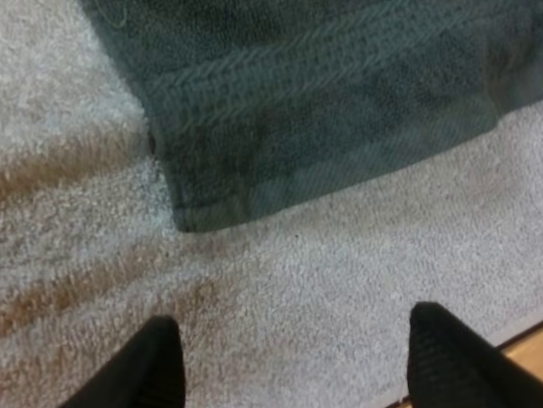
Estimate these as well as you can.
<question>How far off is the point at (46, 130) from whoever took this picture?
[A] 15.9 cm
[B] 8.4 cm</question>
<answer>A</answer>
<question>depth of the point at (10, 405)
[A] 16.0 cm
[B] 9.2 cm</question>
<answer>A</answer>
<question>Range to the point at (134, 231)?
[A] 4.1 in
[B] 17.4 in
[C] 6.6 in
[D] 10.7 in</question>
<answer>C</answer>
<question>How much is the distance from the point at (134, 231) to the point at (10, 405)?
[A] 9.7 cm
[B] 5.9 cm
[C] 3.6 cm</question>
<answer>B</answer>
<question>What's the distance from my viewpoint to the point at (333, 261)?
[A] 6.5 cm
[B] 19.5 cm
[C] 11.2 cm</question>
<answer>B</answer>
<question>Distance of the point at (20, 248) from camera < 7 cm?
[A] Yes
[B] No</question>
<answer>B</answer>
